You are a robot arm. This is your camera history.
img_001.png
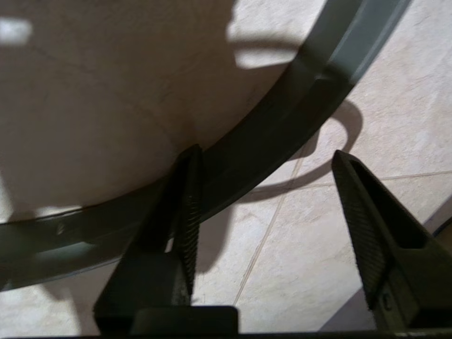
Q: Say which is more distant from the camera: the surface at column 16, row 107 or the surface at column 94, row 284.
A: The surface at column 94, row 284.
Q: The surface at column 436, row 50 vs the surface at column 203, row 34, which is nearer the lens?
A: The surface at column 203, row 34.
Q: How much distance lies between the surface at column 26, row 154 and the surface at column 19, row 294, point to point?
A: Approximately 9.2 centimetres.
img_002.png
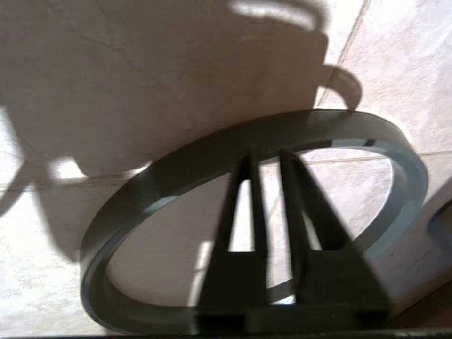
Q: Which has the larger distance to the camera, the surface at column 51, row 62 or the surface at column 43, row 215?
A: The surface at column 43, row 215.
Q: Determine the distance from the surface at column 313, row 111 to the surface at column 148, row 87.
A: Approximately 7.6 centimetres.
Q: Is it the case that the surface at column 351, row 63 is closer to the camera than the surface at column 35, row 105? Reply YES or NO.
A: NO.
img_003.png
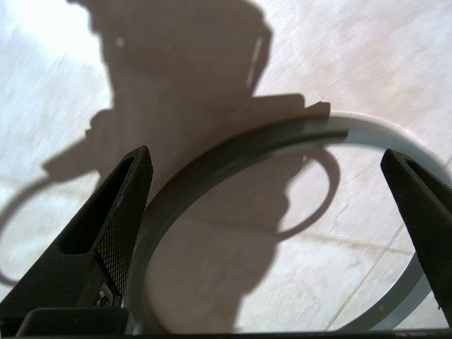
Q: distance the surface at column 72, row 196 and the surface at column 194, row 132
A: Approximately 7.3 centimetres.
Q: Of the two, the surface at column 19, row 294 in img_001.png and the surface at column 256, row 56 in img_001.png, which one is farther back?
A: The surface at column 19, row 294 in img_001.png.
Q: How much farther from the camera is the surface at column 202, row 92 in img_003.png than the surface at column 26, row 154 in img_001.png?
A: 5.1 centimetres.
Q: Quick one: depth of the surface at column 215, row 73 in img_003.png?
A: Approximately 15.2 centimetres.
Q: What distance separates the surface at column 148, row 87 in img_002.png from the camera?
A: Approximately 11.3 centimetres.
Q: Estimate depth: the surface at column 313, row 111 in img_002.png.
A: Approximately 14.3 centimetres.
